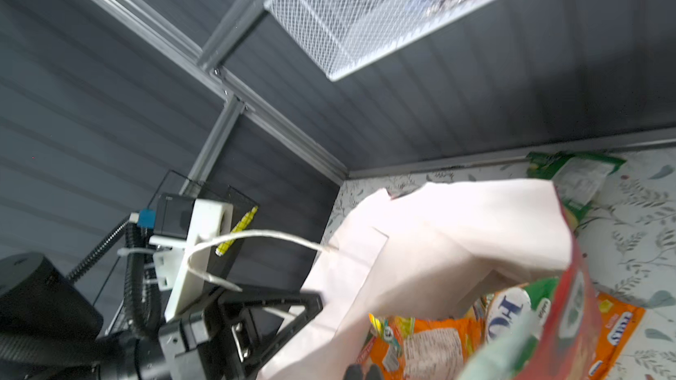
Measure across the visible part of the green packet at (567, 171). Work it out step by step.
Actual size ~ 10.9 cm
Opposite edges: (542, 152), (596, 193)
Apparent size = sqrt((596 - 542)**2 + (193 - 152)**2) = 68 px
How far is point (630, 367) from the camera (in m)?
0.332
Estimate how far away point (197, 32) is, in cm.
54.5
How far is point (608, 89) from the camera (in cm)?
38.0
